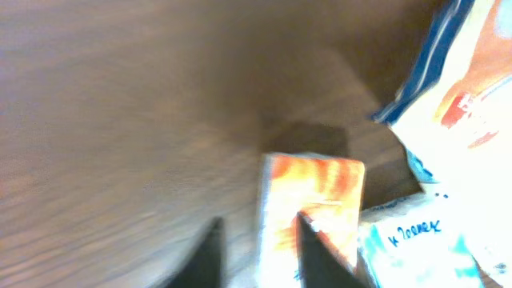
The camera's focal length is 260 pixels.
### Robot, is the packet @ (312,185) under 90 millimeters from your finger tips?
Yes

